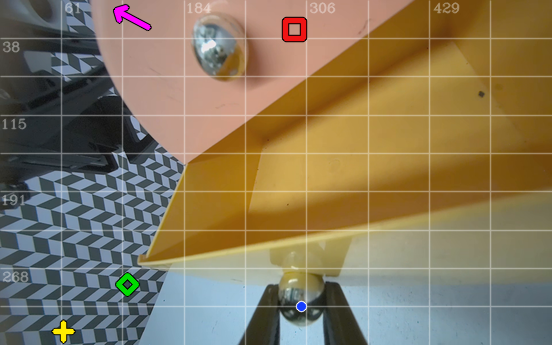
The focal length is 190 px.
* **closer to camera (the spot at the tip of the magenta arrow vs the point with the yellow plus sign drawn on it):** the spot at the tip of the magenta arrow
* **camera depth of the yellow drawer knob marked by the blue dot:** 3.0 in
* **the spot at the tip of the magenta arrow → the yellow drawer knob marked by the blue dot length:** 5.1 in
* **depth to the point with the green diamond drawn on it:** 18.6 in
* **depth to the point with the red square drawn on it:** 2.8 in
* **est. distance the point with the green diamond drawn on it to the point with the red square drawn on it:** 24.9 in
